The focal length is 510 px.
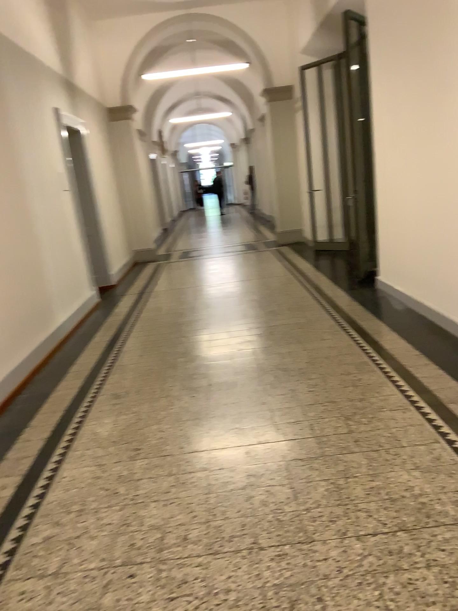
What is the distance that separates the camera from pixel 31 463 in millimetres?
2893

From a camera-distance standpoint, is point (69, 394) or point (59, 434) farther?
point (69, 394)

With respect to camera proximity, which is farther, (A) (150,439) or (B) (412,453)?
(A) (150,439)

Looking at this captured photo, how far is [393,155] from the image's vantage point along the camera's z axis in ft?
15.9

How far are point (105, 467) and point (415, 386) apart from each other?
1.96 metres

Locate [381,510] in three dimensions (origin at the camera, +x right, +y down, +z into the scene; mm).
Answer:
(643, 877, 2158)

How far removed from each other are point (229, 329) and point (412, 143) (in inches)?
92.3

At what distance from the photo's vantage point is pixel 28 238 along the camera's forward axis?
465 cm

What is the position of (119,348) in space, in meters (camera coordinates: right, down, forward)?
(-1.03, 0.42, 4.73)

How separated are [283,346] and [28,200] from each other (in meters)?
2.70

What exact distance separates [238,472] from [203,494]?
228mm

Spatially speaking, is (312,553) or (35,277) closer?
(312,553)

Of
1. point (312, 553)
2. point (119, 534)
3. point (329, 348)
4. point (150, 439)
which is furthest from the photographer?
point (329, 348)

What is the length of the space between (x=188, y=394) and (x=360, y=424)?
1.26 metres

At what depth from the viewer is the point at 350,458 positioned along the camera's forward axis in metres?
2.56

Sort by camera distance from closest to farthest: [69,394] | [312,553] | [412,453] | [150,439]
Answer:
1. [312,553]
2. [412,453]
3. [150,439]
4. [69,394]

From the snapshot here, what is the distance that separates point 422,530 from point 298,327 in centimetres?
284

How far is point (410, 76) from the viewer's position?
4.33 meters

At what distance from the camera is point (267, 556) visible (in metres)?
1.98

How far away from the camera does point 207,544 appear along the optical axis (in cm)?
208

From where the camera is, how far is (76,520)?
234 cm

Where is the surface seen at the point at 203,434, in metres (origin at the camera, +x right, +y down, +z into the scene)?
(-0.16, 0.77, 2.99)

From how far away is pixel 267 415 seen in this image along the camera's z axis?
313cm
